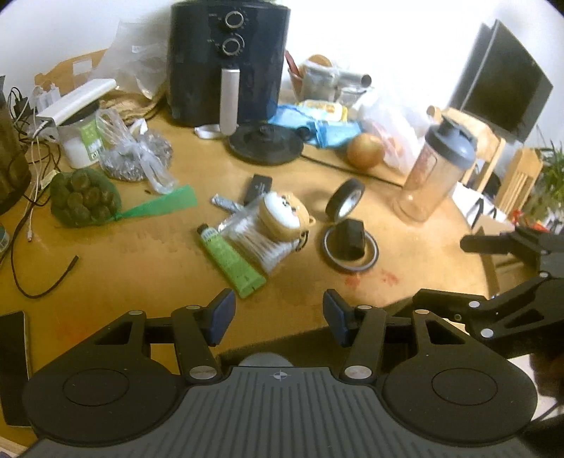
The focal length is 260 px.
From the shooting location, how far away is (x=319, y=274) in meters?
0.34

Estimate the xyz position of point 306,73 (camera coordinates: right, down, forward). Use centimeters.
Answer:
(6.3, -38.4, 53.4)

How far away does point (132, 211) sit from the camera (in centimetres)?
34.3

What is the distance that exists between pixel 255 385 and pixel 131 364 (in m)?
0.04

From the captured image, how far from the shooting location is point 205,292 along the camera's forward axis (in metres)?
0.30

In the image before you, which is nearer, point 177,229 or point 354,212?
point 177,229

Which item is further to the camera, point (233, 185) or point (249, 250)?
point (233, 185)

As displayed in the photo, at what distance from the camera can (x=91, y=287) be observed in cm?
26.6

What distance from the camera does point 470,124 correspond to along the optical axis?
590 mm

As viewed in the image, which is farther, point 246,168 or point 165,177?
point 246,168

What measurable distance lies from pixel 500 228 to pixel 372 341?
2.384ft

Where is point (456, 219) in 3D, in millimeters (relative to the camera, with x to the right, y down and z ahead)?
(385, -33, 474)

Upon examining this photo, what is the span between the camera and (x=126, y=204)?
35.6cm

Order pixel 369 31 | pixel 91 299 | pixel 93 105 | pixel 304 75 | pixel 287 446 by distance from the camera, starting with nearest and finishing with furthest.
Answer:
1. pixel 287 446
2. pixel 91 299
3. pixel 93 105
4. pixel 304 75
5. pixel 369 31

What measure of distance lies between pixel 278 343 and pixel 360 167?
400 millimetres

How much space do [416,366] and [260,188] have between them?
36.5 centimetres

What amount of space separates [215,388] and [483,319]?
0.456 feet

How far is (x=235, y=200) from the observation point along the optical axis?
1.297ft

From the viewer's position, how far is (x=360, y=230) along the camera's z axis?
1.141ft

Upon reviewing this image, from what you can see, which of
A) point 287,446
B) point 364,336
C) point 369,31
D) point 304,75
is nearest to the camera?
point 287,446

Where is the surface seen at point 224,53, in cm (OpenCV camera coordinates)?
(-10.0, -32.8, 38.3)

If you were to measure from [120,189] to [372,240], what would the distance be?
0.41 m

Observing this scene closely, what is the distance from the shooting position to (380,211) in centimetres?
43.7
